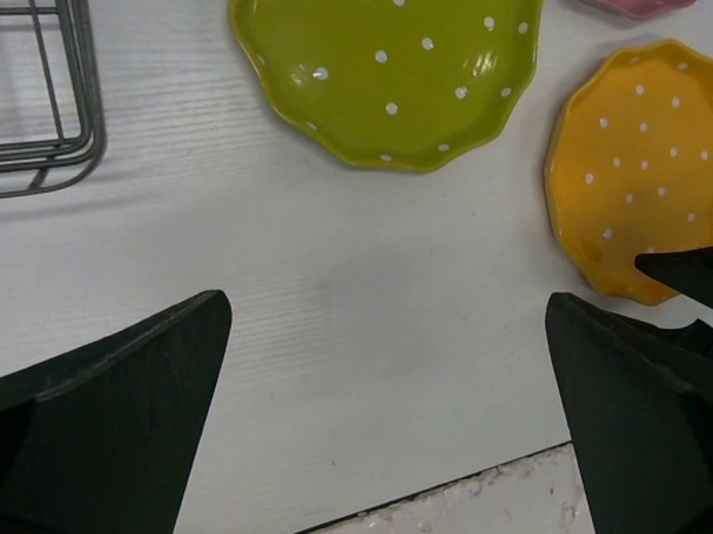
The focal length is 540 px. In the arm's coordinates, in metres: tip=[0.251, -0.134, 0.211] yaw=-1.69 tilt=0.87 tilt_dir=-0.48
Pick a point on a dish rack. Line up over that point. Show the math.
Dish rack: at (50, 161)
Going straight down, the gripper lands at: (279, 242)
Offset right in the image ≈ -0.117 m
Offset up in the image ≈ 0.045 m
Image right, in the arm's axes = (cos(yaw), sin(yaw)) = (cos(-1.69), sin(-1.69)) = (-0.119, -0.993)
Image up, in the arm's axes = (-sin(yaw), cos(yaw)) = (0.993, -0.119)
Move = offset right × image right + offset up × image up = -0.117 × (-0.119, -0.993) + 0.045 × (0.993, -0.119) = (0.059, 0.111) m
Goal = tip + move = (0.251, -0.134) + (0.059, 0.111) = (0.310, -0.023) m
Distance to move = √(0.059² + 0.111²) = 0.126 m
Lined up to begin with (within 0.02 m)? 0.126 ≥ 0.02, so no
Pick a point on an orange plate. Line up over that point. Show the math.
Orange plate: at (650, 169)
Going straight down, the gripper lands at: (279, 242)
Offset right in the image ≈ 0.276 m
Offset up in the image ≈ 0.048 m
Image right, in the arm's axes = (cos(yaw), sin(yaw)) = (cos(-1.69), sin(-1.69)) = (-0.119, -0.993)
Image up, in the arm's axes = (-sin(yaw), cos(yaw)) = (0.993, -0.119)
Move = offset right × image right + offset up × image up = 0.276 × (-0.119, -0.993) + 0.048 × (0.993, -0.119) = (0.015, -0.280) m
Goal = tip + move = (0.251, -0.134) + (0.015, -0.280) = (0.266, -0.414) m
Distance to move = √(0.015² + (-0.280)²) = 0.280 m
Lined up to begin with (within 0.02 m)? 0.280 ≥ 0.02, so no
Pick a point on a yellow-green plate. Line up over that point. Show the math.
Yellow-green plate: at (383, 17)
Going straight down, the gripper lands at: (279, 242)
Offset right in the image ≈ 0.061 m
Offset up in the image ≈ 0.135 m
Image right, in the arm's axes = (cos(yaw), sin(yaw)) = (cos(-1.69), sin(-1.69)) = (-0.119, -0.993)
Image up, in the arm's axes = (-sin(yaw), cos(yaw)) = (0.993, -0.119)
Move = offset right × image right + offset up × image up = 0.061 × (-0.119, -0.993) + 0.135 × (0.993, -0.119) = (0.127, -0.077) m
Goal = tip + move = (0.251, -0.134) + (0.127, -0.077) = (0.378, -0.211) m
Distance to move = √(0.127² + (-0.077)²) = 0.149 m
Lined up to begin with (within 0.02 m)? 0.149 ≥ 0.02, so no
